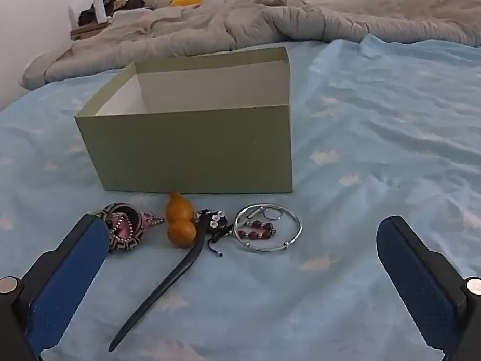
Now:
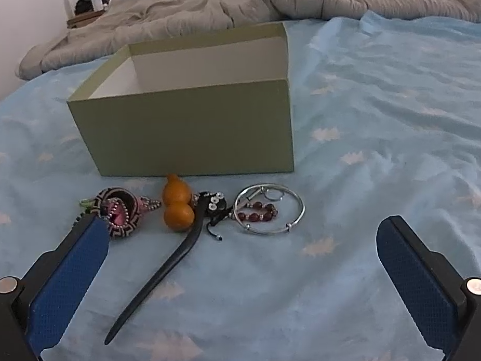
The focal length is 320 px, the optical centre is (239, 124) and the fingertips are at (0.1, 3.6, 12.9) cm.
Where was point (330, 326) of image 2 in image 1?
[327, 337]
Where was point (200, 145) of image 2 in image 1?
[203, 165]
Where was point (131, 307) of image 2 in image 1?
[135, 317]
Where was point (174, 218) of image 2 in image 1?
[177, 234]
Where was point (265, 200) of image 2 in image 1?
[264, 219]
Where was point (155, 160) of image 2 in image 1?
[158, 176]
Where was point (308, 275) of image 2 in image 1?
[306, 289]
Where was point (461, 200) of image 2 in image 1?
[452, 222]
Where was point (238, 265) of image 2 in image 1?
[238, 279]
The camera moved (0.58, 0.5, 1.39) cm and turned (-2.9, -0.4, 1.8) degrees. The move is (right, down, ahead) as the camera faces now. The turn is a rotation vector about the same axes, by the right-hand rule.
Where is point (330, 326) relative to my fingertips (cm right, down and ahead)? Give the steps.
In image 1: (327, 337)
Lens distortion: too large to triangulate
Estimated depth ~ 17.4 cm
Right of the camera ~ 6.0 cm
Down from the camera ~ 13.3 cm
Offset = (right, down, depth) - fingertips = (6.0, 13.3, 17.4) - (0.1, 3.6, 12.9) = (5.9, 9.7, 4.5) cm
Between the fingers? no
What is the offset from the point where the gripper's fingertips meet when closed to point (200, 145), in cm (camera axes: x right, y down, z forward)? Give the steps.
In image 1: (203, 165)
Lens distortion: small
Corrected for the turn = (203, 165) rotated by (2.9, 0.4, -1.8) degrees = (206, 150)
Shift in x = 206 - 200 = 6 px, too small to triangulate
Estimated depth ~ 31.6 cm
Right of the camera = (x - centre x) * depth / focal length = (200 - 239) * 31.6 / 320 = -3.9 cm
Down from the camera = (y - centre y) * depth / focal length = (145 - 124) * 31.6 / 320 = 2.1 cm
Offset = (right, down, depth) - fingertips = (-3.9, 2.1, 31.6) - (0.1, 3.6, 12.9) = (-4.0, -1.5, 18.7) cm
Between the fingers? no
